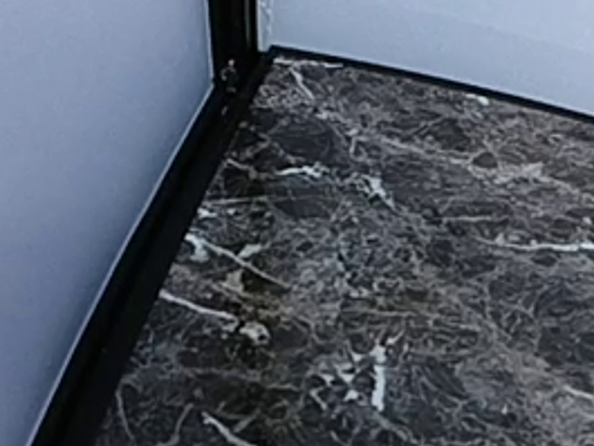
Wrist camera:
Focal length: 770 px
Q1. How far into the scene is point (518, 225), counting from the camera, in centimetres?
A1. approximately 46.6 cm

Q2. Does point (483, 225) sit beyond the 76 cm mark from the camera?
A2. no

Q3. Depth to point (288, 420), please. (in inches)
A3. approximately 15.0 in

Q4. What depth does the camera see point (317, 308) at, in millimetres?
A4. approximately 425 mm

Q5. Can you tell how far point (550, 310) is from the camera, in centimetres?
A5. approximately 42.5 cm

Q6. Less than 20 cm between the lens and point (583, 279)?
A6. no

